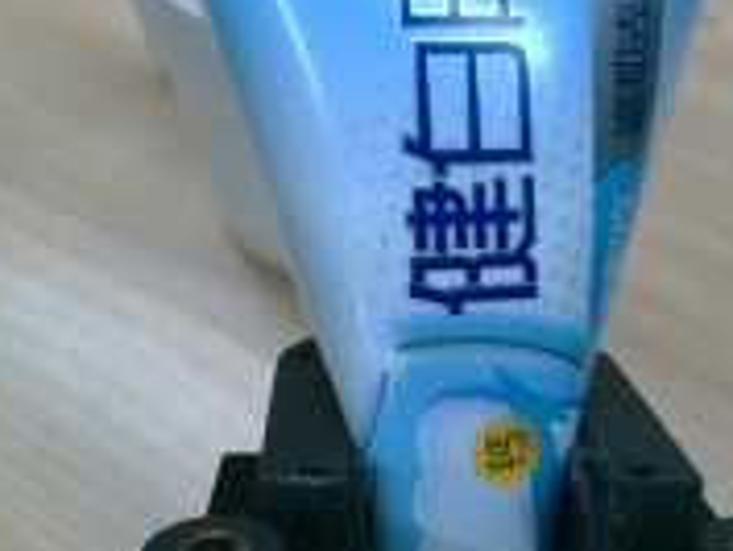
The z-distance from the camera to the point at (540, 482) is 0.079 meters.
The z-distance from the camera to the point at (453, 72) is 0.075 meters.
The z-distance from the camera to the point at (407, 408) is 0.077 meters.
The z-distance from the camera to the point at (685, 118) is 0.267 meters.
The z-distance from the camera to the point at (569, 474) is 0.080 meters.
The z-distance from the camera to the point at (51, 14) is 0.298 meters.
